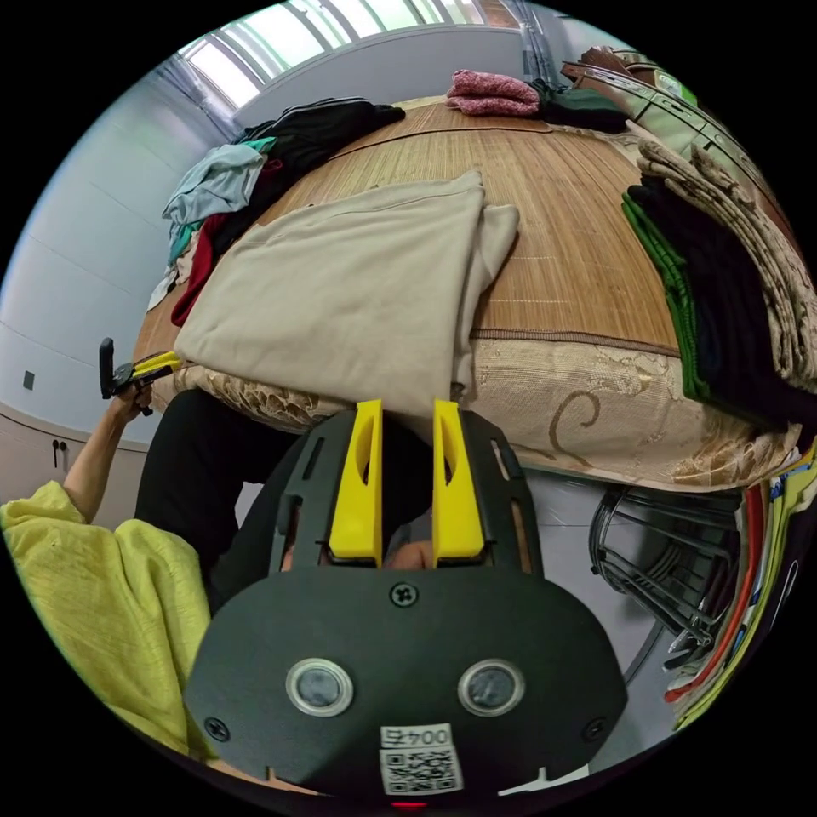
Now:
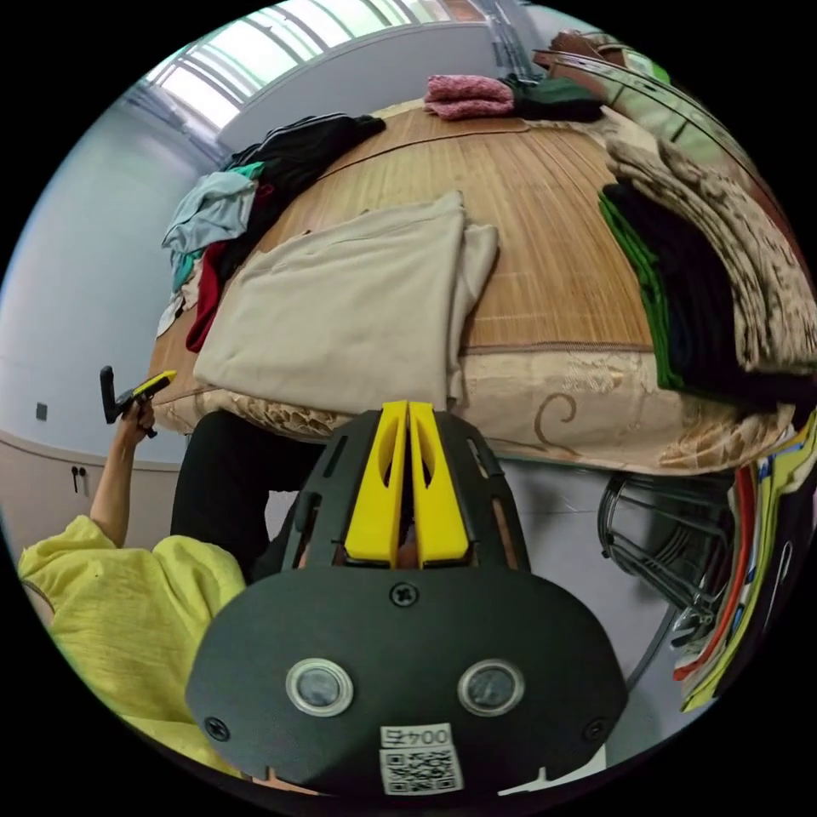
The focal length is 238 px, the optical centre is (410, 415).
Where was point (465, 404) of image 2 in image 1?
[473, 395]
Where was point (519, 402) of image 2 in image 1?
[536, 398]
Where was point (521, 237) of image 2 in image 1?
[542, 224]
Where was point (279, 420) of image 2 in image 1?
[255, 403]
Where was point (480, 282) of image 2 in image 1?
[498, 262]
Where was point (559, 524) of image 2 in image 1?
[549, 538]
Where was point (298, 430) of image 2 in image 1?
[275, 416]
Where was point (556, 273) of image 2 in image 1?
[579, 263]
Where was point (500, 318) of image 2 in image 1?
[519, 302]
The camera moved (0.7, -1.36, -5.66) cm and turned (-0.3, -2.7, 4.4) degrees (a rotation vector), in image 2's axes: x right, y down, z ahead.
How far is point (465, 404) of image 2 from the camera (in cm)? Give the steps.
Same point in image 1: (473, 395)
Lens distortion: small
With the camera's turn undone = (473, 395) rotated by (0.3, 2.7, -4.4) degrees = (483, 388)
Disparity in x = 483 - 465 = 18 px
Pixels from centre = 483 - 410 = 73 px
Depth = (focal length * move right - pixels from centre * move ahead) / disparity = (238 * 0.7 - 73 * (-5.66)) / 18 = (166.6 - (-413.18)) / 18 = 579.78 / 18 = 32.2 cm
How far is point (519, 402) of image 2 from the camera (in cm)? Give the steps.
Same point in image 1: (536, 398)
Lens distortion: too large to triangulate
Depth by eye: about 29.0 cm
